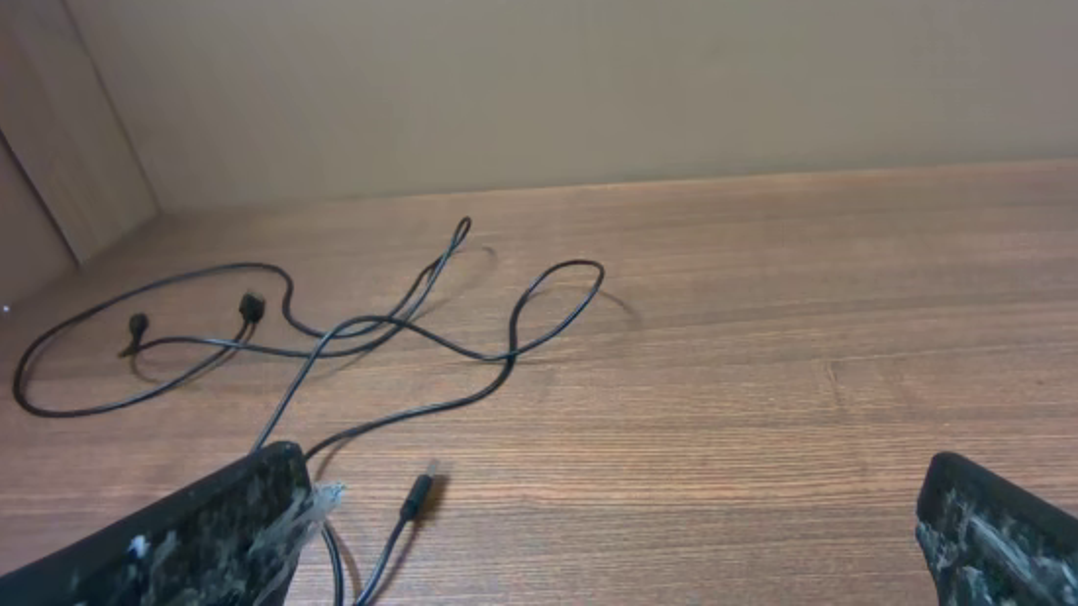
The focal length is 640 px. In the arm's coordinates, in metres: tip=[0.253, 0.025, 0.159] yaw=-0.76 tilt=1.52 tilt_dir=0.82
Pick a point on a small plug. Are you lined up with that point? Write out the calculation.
Small plug: at (420, 489)
Spot straight below the gripper: below the picture
Error right in the picture ~ -0.117 m
Error up in the picture ~ 0.147 m
Picture right, in the arm's axes = (cos(yaw), sin(yaw)) = (cos(-0.76), sin(-0.76)) = (0.725, -0.689)
Picture up, in the arm's axes = (-sin(yaw), cos(yaw)) = (0.689, 0.725)
Move = error right * picture right + error up * picture up = -0.117 * (0.725, -0.689) + 0.147 * (0.689, 0.725) = (0.016, 0.187) m
New position = tip + move = (0.253, 0.025) + (0.016, 0.187) = (0.269, 0.212) m
Distance to move = sqrt(0.016**2 + 0.187**2) = 0.188 m
Lined up (within 0.02 m)? 0.188 >= 0.02, so no
